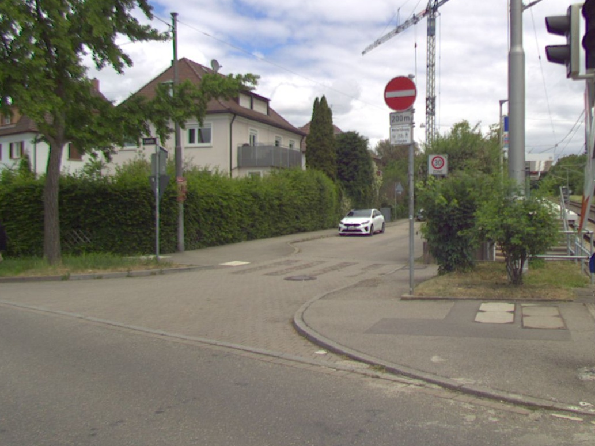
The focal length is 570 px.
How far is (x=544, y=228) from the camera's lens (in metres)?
8.83

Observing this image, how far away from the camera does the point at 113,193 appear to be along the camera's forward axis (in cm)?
1925

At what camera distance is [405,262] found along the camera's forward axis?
18.7m

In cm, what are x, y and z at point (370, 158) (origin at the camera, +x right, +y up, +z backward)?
(549, 467, -4226)

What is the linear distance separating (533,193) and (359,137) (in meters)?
33.1

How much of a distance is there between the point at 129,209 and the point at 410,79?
12645mm

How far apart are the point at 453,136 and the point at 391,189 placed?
3625cm

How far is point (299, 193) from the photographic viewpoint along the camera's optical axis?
31.0 metres

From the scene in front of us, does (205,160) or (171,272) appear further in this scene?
(205,160)

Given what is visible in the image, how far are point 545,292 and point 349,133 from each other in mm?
34243

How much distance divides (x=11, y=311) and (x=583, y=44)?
30.3ft

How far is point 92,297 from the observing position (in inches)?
450

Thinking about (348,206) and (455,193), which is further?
(348,206)

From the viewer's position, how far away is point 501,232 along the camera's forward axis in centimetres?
883

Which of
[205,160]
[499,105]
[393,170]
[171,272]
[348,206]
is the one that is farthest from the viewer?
[393,170]

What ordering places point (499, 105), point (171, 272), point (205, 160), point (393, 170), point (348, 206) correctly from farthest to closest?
point (393, 170), point (348, 206), point (205, 160), point (499, 105), point (171, 272)

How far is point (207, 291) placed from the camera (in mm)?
11971

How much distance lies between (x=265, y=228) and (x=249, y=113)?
47.2ft

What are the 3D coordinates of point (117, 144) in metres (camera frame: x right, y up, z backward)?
(-5.22, 2.28, -17.54)

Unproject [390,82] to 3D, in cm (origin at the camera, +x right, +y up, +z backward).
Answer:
(159, 231, -953)

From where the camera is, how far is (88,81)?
14754mm

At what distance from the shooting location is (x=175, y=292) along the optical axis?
38.7ft

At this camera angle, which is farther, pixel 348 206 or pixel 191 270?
pixel 348 206
